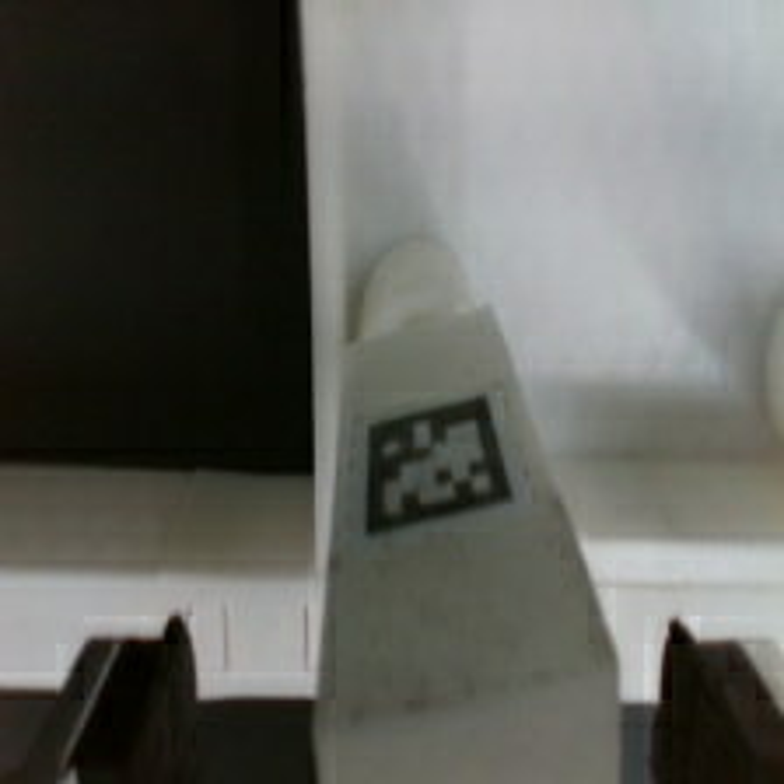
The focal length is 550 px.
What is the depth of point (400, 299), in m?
0.128
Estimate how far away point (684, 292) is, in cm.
15.4
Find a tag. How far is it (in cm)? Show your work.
Position in the image: (435, 463)
Endpoints: (368, 479), (497, 447)
Span in pixels = √((497 - 368)² + (479 - 447)²) = 133 px
Actual span ≈ 2.1 cm
Depth = focal length · actual span / span in pixels = 550 · 2.1 / 133 = 8.7 cm
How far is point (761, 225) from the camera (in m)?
0.150
